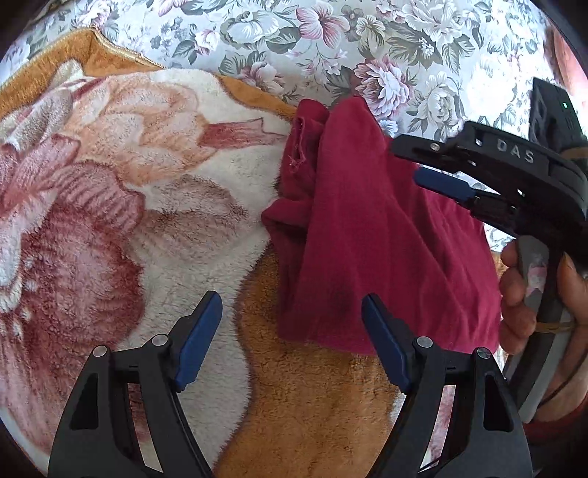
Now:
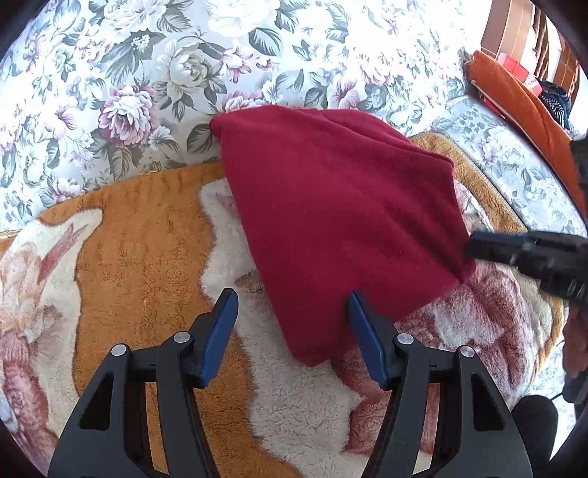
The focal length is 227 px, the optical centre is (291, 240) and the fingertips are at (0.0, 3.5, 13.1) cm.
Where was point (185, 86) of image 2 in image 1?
[430, 115]
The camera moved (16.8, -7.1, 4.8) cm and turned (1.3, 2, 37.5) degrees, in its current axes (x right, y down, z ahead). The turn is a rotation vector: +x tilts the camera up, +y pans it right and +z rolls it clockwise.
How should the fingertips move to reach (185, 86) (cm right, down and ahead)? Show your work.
Same point in image 1: (430, 115)
Lens distortion: too large to triangulate
Depth ≈ 20.3 cm
Right of the camera ≈ -12.6 cm
Down from the camera ≈ -18.4 cm
From the fingertips = (right, down, depth) - fingertips = (-12.6, -18.4, 20.3) - (0.0, 3.5, 13.1) = (-12.6, -21.9, 7.2) cm
Between the fingers? no
